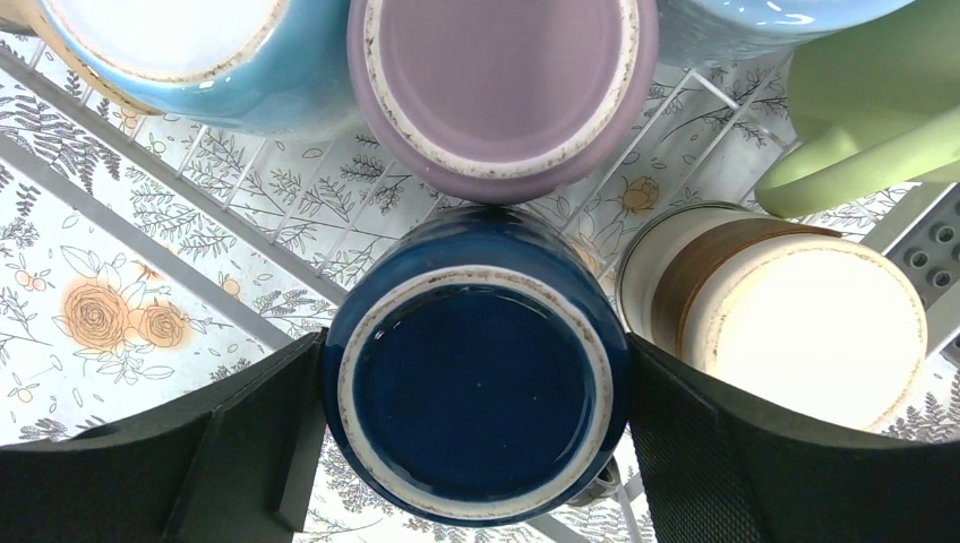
### Gripper pointing at the mauve mug at <502, 84> with under 1 in of offset from its axis? Yes or no?
No

### Is the light blue mug at <234, 65> left or right of the robot hand?
Left

### Teleop check — nudging the hand 0.7 in forward, would it still be short of the light blue mug at <234, 65>? Yes or no?
Yes

### How much left-right adjustment before the fingers are lined up with the dish rack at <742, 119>? I need it in inches.
Right by 5.3 in

### Distance from the jaw tips to the mauve mug at <502, 84> along the approach axis? I need it in inches.
1.5 in

### How far ahead of the fingertips is the dish rack, measured along the gripper's pointing direction? I need it in inches.
5.4 in

